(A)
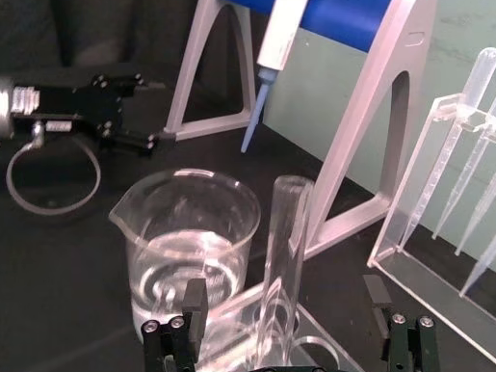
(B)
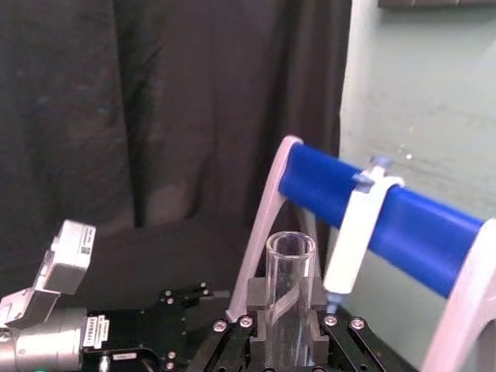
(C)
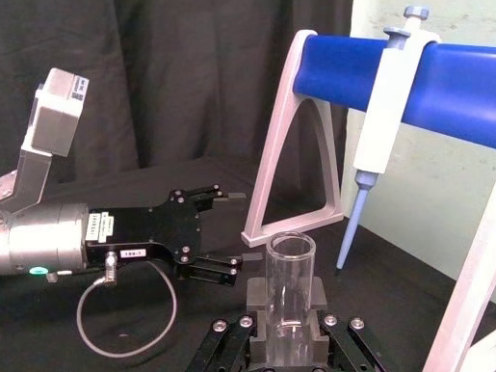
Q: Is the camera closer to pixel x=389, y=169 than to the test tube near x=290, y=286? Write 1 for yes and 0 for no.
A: 0
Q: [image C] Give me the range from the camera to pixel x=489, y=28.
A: roughly 0.610 metres
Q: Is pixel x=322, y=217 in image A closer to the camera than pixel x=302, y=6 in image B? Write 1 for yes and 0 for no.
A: 1
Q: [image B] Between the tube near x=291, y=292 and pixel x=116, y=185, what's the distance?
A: roughly 0.682 metres
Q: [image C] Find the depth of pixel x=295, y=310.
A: roughly 0.147 metres
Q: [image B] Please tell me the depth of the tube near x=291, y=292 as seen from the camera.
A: roughly 0.139 metres
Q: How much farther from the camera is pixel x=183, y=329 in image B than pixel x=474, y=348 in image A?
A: 0.067 metres
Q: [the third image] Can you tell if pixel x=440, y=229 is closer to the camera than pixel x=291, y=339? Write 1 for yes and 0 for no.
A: 0
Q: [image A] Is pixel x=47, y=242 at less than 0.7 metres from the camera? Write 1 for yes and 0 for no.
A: 1
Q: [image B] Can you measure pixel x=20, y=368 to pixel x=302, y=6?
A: roughly 0.747 metres
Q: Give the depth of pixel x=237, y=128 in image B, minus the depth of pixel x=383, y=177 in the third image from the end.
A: 0.376 metres
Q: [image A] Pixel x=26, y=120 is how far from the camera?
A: roughly 0.356 metres
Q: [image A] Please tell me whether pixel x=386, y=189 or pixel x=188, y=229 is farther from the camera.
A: pixel x=386, y=189
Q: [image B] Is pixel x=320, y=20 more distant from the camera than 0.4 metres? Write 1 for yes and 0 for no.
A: 1
